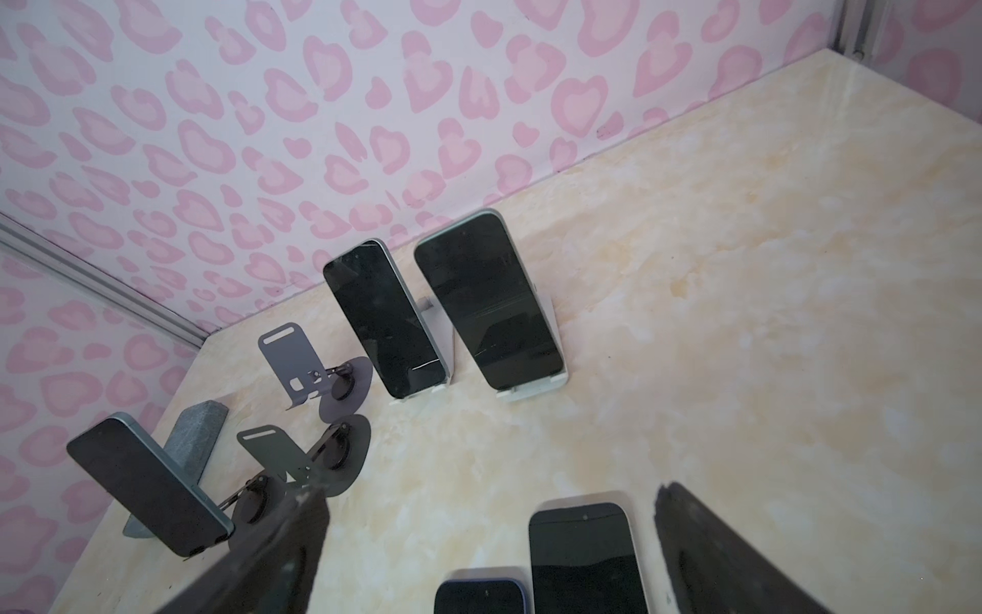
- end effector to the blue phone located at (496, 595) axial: 0.07 meters
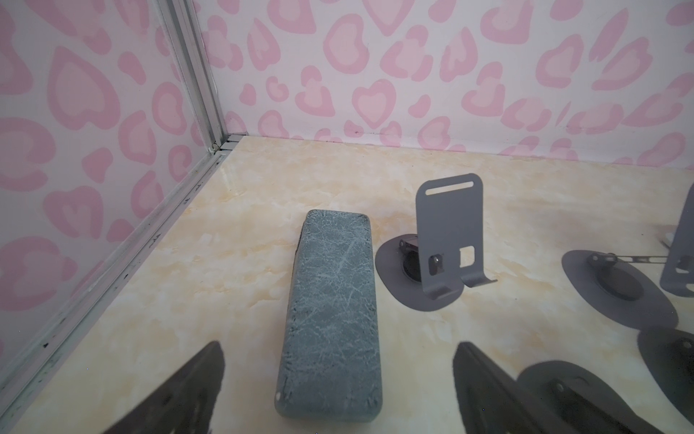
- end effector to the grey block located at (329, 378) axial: 0.03 meters
